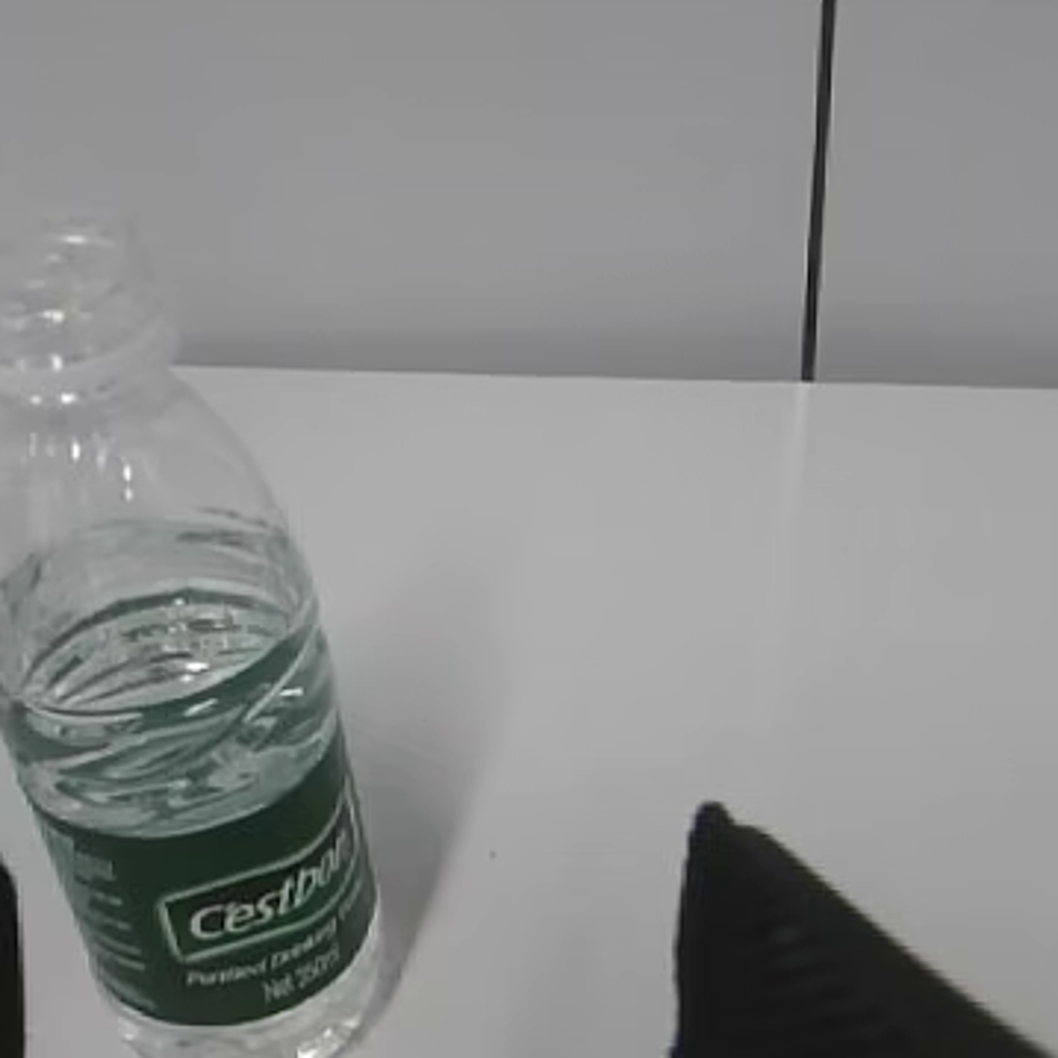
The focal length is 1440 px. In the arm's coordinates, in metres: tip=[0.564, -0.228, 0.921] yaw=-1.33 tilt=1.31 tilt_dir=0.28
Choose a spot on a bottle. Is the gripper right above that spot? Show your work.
Bottle: at (169, 696)
Going straight down, the gripper lands: below the image
Gap right in the image ≈ -0.036 m
Gap up in the image ≈ 0.097 m
Image right, in the arm's axes = (cos(yaw), sin(yaw)) = (cos(-1.33), sin(-1.33)) = (0.238, -0.971)
Image up, in the arm's axes = (-sin(yaw), cos(yaw)) = (0.971, 0.238)
Move = gap right · image right + gap up · image up = -0.036 · (0.238, -0.971) + 0.097 · (0.971, 0.238) = (0.086, 0.058) m
Target = tip + move = (0.564, -0.228) + (0.086, 0.058) = (0.650, -0.170) m
Length of the move = √(0.086² + 0.058²) = 0.104 m
Lined up (within 0.02 m)? 0.104 ≥ 0.02, so no
